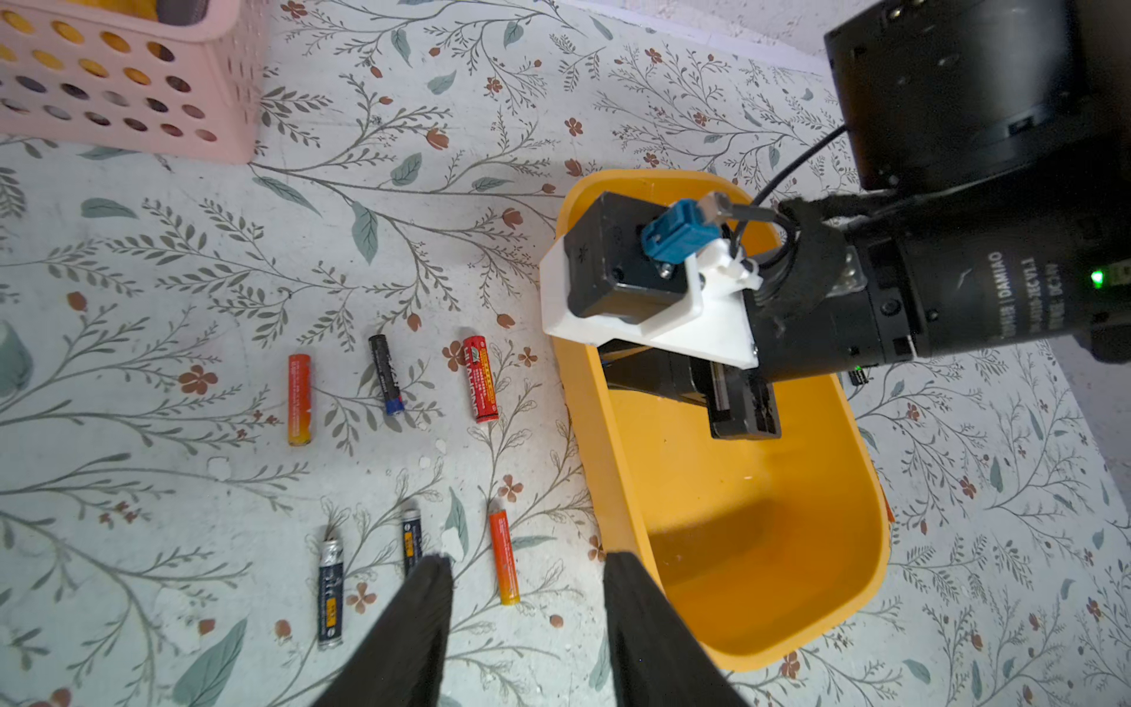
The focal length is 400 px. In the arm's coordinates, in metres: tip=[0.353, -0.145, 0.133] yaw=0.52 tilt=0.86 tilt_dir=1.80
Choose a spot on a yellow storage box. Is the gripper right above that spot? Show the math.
Yellow storage box: pixel (734, 519)
Going straight down, the gripper lands at: (462, 533)
Error right in the picture ≈ 0.180 m
Error up in the picture ≈ 0.003 m
Picture right, in the arm's axes = (cos(yaw), sin(yaw)) = (cos(0.52), sin(0.52)) = (0.868, 0.497)
Picture up, in the arm's axes = (-sin(yaw), cos(yaw)) = (-0.497, 0.868)
Move = error right * picture right + error up * picture up = 0.180 * (0.868, 0.497) + 0.003 * (-0.497, 0.868) = (0.155, 0.092) m
Goal = tip + move = (0.353, -0.145) + (0.155, 0.092) = (0.508, -0.053) m
Length of the move = sqrt(0.155^2 + 0.092^2) = 0.180 m
Lined up (within 0.02 m)? 0.180 >= 0.02, so no
